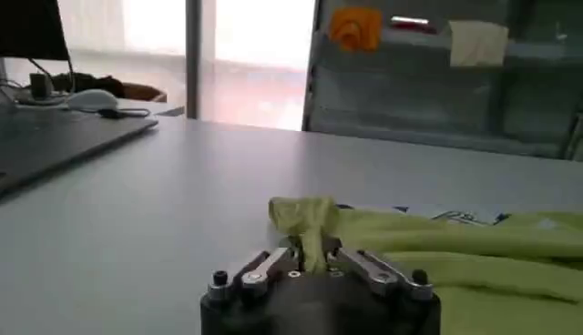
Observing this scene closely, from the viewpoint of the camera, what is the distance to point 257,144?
514 mm

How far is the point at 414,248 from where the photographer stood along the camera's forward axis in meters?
0.229

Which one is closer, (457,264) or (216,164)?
(457,264)

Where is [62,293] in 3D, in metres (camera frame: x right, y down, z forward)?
(-0.123, 0.065, 0.159)

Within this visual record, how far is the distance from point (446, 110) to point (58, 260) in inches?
65.67

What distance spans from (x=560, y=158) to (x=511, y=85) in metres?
0.507

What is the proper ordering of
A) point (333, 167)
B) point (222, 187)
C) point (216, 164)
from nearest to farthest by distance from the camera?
1. point (222, 187)
2. point (216, 164)
3. point (333, 167)

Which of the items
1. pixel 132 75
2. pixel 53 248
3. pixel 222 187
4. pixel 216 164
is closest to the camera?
pixel 53 248

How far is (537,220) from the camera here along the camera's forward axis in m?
0.280

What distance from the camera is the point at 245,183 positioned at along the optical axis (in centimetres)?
33.8

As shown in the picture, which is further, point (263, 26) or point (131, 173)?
point (263, 26)

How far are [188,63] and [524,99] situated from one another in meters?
1.783

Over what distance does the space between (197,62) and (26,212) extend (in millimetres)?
1698

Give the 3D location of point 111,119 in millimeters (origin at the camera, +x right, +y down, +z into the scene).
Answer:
(-317, -90, 522)

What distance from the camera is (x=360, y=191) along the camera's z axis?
0.347 metres

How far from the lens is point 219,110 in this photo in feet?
5.972

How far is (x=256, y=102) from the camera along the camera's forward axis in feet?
5.824

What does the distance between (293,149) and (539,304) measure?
0.373 meters

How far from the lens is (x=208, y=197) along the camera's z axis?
0.294 meters

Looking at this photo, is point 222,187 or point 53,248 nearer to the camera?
point 53,248

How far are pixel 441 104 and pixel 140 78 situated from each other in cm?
172.6

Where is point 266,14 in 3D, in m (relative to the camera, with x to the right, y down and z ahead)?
(-0.142, -0.855, 1.627)

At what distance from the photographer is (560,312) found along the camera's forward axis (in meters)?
0.180
